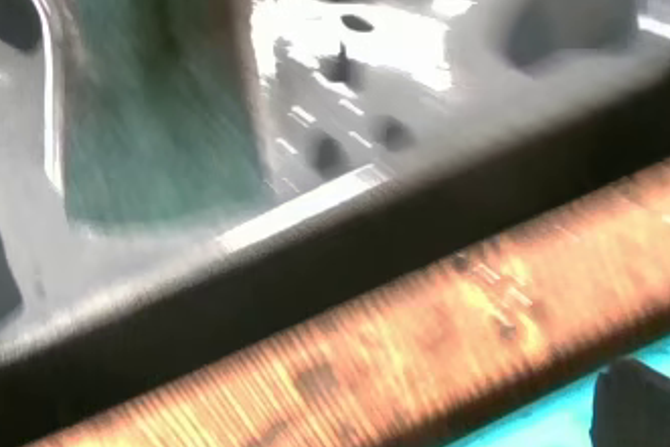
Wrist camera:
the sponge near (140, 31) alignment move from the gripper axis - 2.9cm to the left, 3.3cm up
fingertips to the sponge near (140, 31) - 8.3cm
